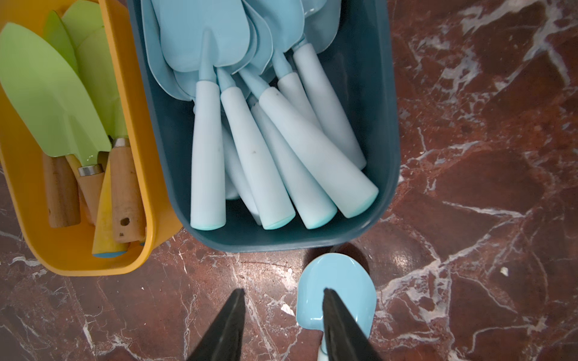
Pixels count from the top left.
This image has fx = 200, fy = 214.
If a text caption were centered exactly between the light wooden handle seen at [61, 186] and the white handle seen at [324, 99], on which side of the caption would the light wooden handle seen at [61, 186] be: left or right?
Left.

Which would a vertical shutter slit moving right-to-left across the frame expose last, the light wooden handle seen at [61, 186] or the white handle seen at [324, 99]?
The light wooden handle.

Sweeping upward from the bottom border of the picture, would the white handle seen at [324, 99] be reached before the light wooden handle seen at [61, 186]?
No.

